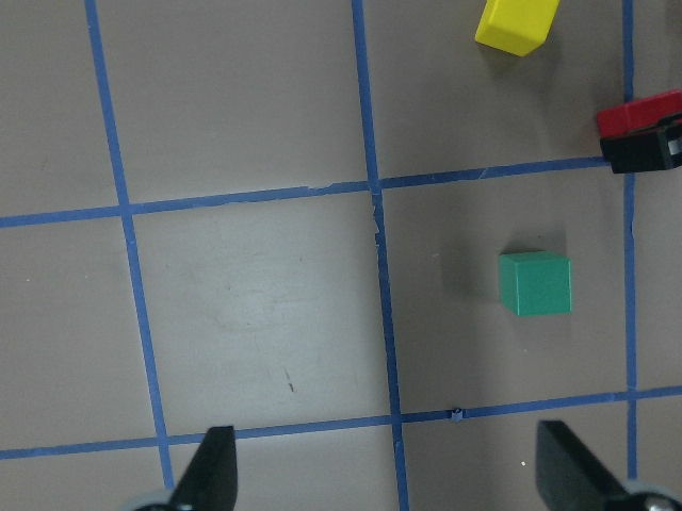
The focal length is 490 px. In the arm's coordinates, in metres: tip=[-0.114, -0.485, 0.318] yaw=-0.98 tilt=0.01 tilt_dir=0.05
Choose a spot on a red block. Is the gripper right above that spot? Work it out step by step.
Red block: at (621, 119)
Going straight down, the gripper lands at: (357, 281)
Offset right in the image ≈ 0.228 m
Offset up in the image ≈ 0.142 m
Image right, in the arm's axes = (cos(yaw), sin(yaw)) = (cos(-0.98), sin(-0.98)) = (0.557, -0.830)
Image up, in the arm's axes = (-sin(yaw), cos(yaw)) = (0.830, 0.557)
Move = offset right · image right + offset up · image up = 0.228 · (0.557, -0.830) + 0.142 · (0.830, 0.557) = (0.245, -0.110) m
Goal = tip + move = (-0.114, -0.485) + (0.245, -0.110) = (0.131, -0.595) m
Length of the move = √(0.245² + (-0.110)²) = 0.269 m
Lined up (within 0.02 m)? 0.269 ≥ 0.02, so no
